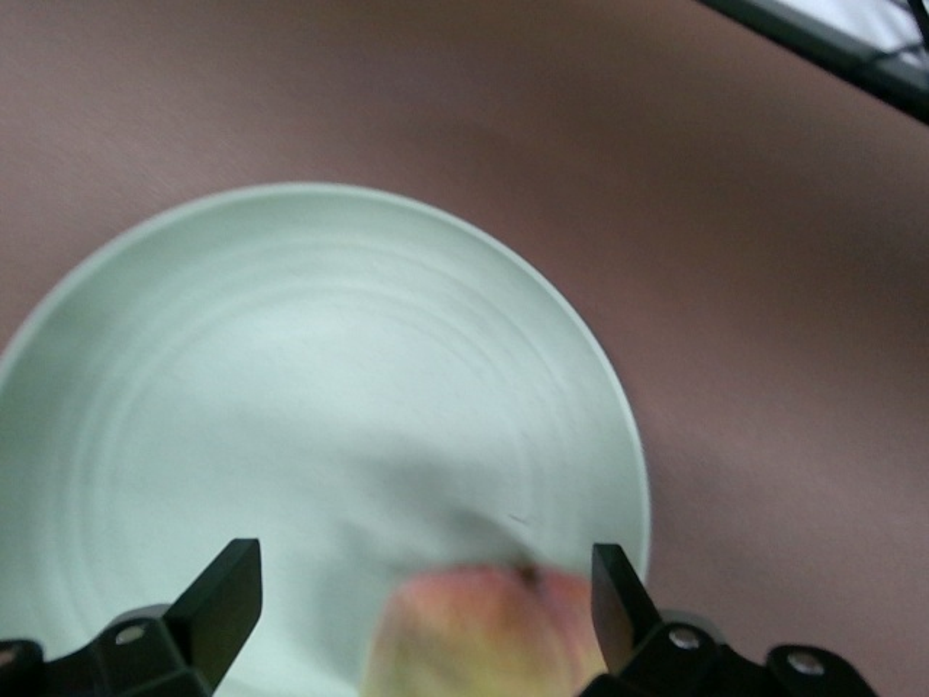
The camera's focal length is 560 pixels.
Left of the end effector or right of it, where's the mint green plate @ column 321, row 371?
left
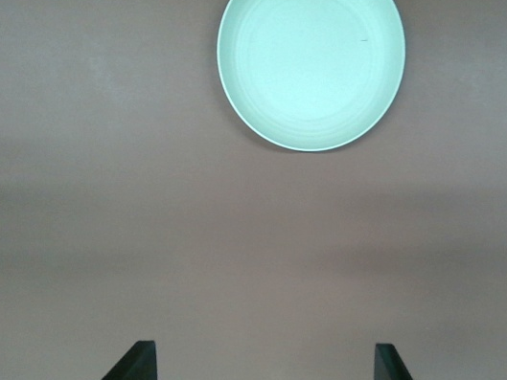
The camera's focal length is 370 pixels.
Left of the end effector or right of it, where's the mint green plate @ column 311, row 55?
right
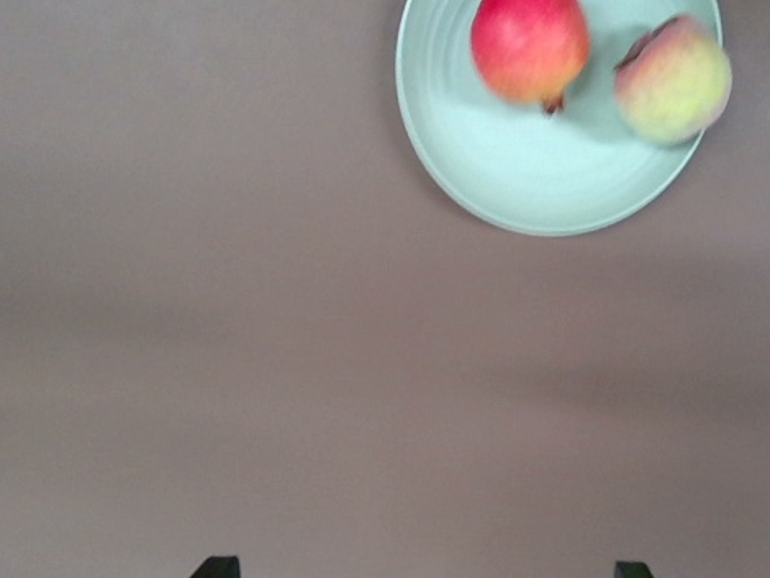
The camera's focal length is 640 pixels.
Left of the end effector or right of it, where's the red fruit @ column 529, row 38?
right
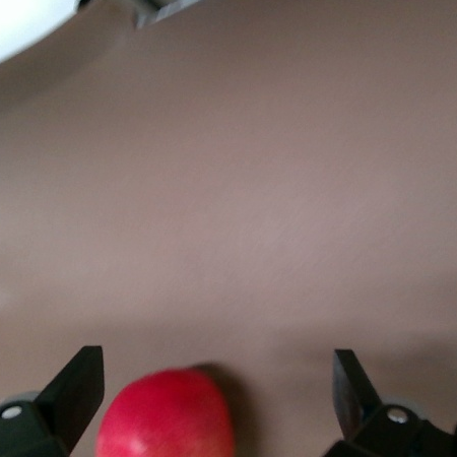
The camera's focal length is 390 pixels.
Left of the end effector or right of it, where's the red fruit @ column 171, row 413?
left
